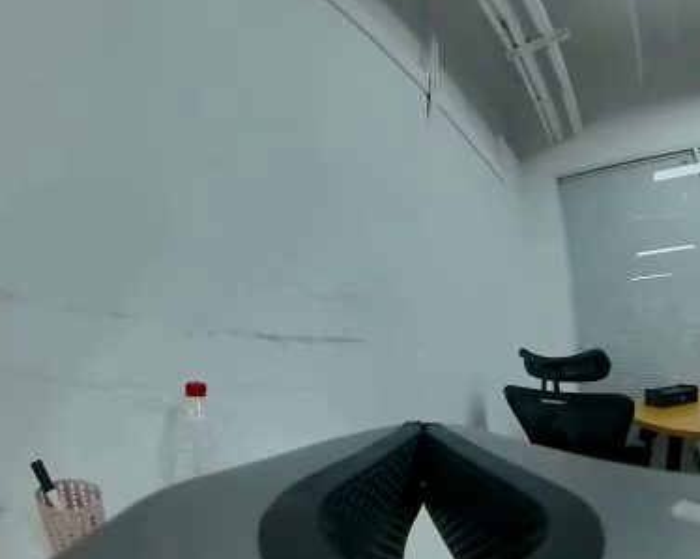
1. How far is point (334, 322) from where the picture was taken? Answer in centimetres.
65.1 centimetres.
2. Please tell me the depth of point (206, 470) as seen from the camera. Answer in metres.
0.415 metres.
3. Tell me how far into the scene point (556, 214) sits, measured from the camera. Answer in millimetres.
1616 millimetres.
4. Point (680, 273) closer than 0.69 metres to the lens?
No.
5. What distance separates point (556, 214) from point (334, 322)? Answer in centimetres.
184.4 centimetres.
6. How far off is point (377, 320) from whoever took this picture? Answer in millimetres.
732 millimetres.
